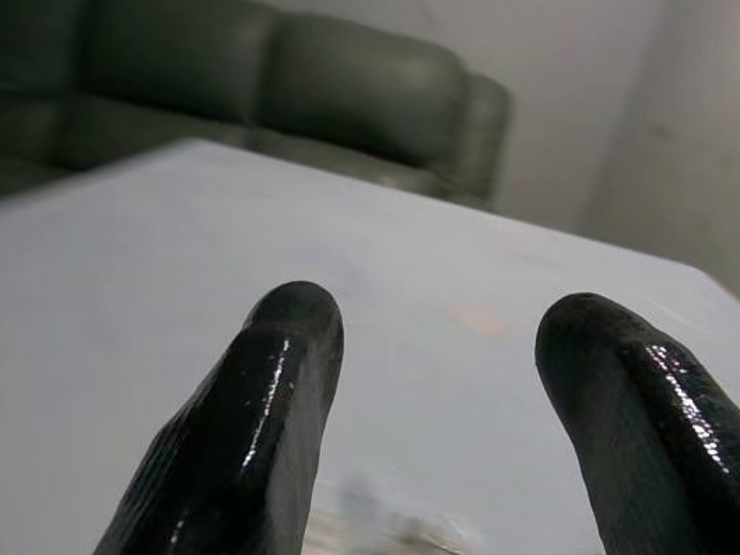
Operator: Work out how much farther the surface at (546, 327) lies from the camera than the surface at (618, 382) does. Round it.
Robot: about 3cm
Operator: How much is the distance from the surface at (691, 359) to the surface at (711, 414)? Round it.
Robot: about 1cm
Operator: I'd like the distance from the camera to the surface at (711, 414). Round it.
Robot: about 6cm
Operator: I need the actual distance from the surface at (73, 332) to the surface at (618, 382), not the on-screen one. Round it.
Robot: about 32cm
